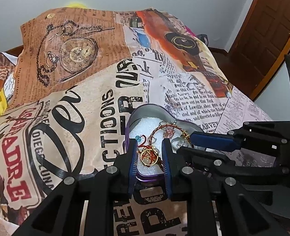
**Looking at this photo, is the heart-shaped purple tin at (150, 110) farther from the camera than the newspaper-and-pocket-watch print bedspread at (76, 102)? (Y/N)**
N.

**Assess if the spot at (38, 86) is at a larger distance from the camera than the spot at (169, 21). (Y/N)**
N.

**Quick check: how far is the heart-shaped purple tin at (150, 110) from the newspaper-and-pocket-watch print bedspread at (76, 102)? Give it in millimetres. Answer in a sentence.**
My estimate is 129 mm.

